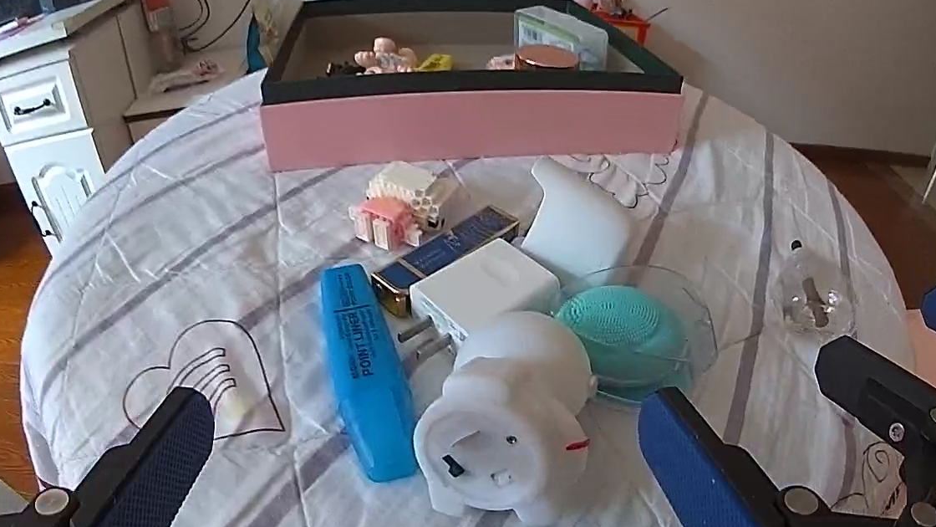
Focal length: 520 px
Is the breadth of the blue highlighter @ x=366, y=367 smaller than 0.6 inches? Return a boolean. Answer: false
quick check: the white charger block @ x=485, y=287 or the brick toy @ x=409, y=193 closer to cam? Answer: the white charger block
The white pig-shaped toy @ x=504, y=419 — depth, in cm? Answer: 12.5 centimetres
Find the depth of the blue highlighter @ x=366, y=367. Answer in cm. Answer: 18.1 centimetres
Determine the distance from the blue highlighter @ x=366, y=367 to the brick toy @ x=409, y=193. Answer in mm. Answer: 103 millimetres
